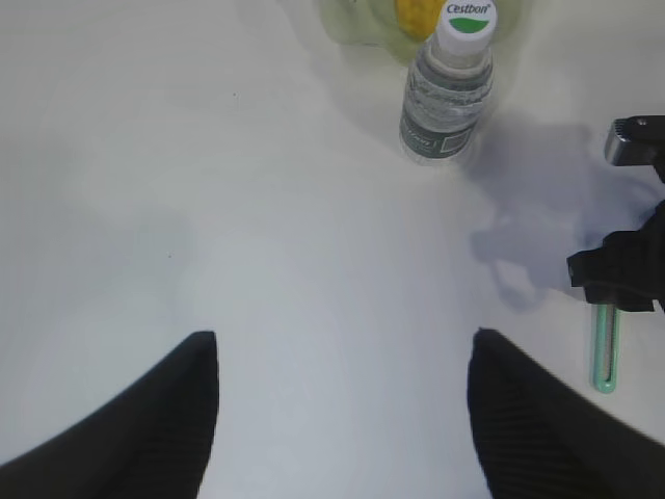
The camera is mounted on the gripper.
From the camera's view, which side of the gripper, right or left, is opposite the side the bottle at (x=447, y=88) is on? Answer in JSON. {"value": "left"}
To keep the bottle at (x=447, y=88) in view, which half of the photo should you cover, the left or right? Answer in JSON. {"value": "left"}
